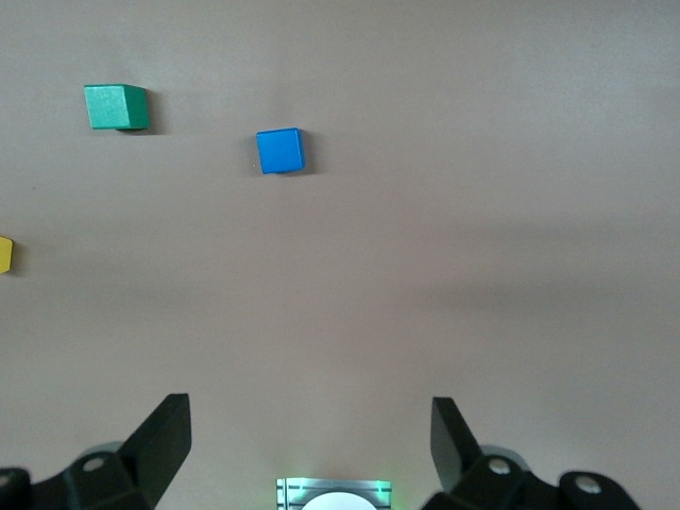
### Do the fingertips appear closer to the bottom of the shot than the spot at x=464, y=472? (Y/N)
N.

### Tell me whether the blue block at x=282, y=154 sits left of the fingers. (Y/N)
Y

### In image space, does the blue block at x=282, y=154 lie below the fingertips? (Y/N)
N.

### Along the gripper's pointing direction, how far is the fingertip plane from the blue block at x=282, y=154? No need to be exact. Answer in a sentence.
Along the gripper's pointing direction, the blue block at x=282, y=154 lies ahead of the fingertips by 35cm.

